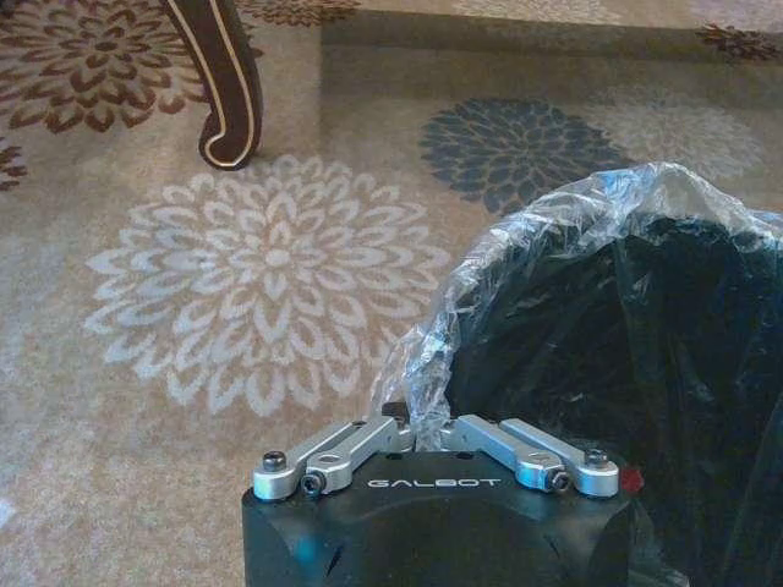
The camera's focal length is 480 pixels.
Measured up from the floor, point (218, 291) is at 0.0 cm.
